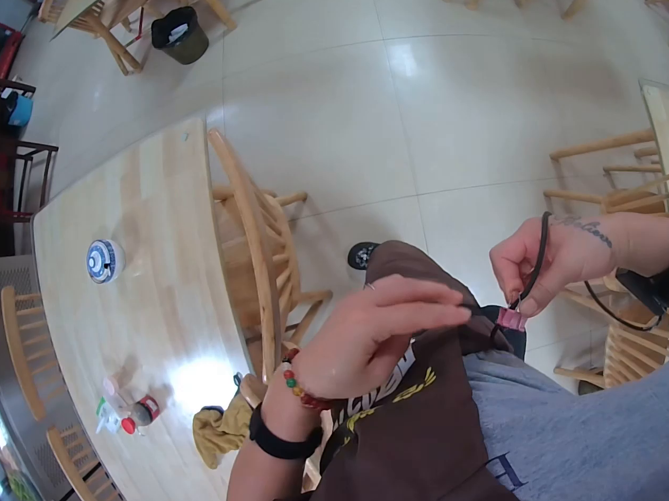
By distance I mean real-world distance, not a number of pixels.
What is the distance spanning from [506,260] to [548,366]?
4.927 feet

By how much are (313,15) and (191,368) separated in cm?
172.6

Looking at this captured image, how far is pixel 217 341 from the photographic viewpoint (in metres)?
0.68

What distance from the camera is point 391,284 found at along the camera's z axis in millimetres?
258

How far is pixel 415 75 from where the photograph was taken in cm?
135.4

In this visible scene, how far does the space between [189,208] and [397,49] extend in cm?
126.8

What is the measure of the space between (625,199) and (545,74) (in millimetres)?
1003

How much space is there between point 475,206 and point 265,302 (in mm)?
1130

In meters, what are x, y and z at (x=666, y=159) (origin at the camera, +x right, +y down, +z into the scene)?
(0.922, -0.309, 0.538)

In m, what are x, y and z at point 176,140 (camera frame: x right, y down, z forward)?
(-0.381, -0.260, 0.675)

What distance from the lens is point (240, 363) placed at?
66.8 centimetres

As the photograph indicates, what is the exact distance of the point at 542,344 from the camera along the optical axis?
1.32 meters

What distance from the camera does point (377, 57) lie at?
1.38 metres

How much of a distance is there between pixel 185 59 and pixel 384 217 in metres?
1.38

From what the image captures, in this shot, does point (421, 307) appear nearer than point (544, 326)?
Yes

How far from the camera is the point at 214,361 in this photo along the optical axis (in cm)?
68.3

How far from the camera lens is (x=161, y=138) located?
684 millimetres

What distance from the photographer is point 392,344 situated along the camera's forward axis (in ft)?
0.80

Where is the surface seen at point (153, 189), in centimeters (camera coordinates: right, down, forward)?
(-44.2, -15.2, 69.1)
